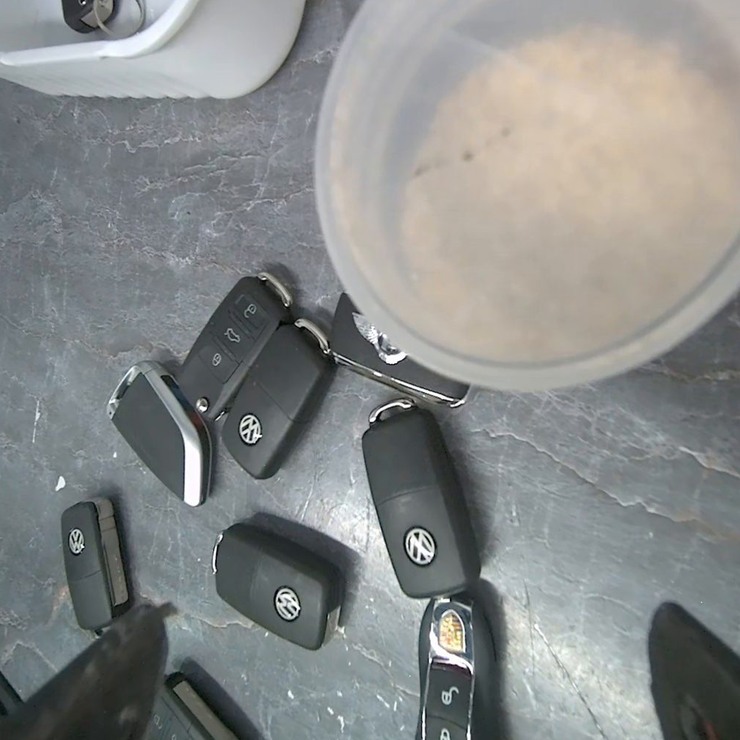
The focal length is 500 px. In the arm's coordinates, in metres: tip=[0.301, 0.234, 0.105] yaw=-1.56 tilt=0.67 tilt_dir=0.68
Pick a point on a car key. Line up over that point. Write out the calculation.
Car key: pixel (415, 488)
Where the gripper would land: (528, 493)
Error right in the image ≈ -0.038 m
Error up in the image ≈ 0.001 m
Image right, in the arm's axes = (cos(yaw), sin(yaw)) = (cos(-1.56), sin(-1.56)) = (0.011, -1.000)
Image up, in the arm's axes = (-sin(yaw), cos(yaw)) = (1.000, 0.011)
Move = error right × image right + error up × image up = -0.038 × (0.011, -1.000) + 0.001 × (1.000, 0.011) = (0.001, 0.038) m
Goal = tip + move = (0.301, 0.234) + (0.001, 0.038) = (0.302, 0.272) m
Distance to move = √(0.001² + 0.038²) = 0.038 m
Already lined up (within 0.02 m)? 0.038 ≥ 0.02, so no
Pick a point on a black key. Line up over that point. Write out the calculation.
Black key: pixel (282, 586)
Where the gripper would land: (528, 493)
Error right in the image ≈ -0.100 m
Error up in the image ≈ -0.044 m
Image right, in the arm's axes = (cos(yaw), sin(yaw)) = (cos(-1.56), sin(-1.56)) = (0.011, -1.000)
Image up, in the arm's axes = (-sin(yaw), cos(yaw)) = (1.000, 0.011)
Move = error right × image right + error up × image up = -0.100 × (0.011, -1.000) + (-0.044) × (1.000, 0.011) = (-0.045, 0.100) m
Goal = tip + move = (0.301, 0.234) + (-0.045, 0.100) = (0.256, 0.334) m
Distance to move = √((-0.045)² + 0.100²) = 0.110 m
Already lined up (within 0.02 m)? 0.110 ≥ 0.02, so no
